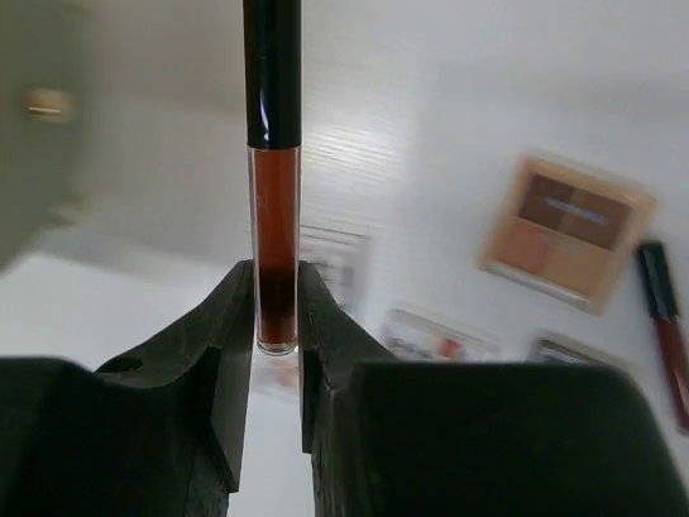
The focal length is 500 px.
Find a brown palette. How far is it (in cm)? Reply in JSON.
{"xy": [569, 226], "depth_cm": 26.6}
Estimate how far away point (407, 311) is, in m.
0.30
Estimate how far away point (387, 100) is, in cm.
29.3
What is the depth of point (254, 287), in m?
0.14
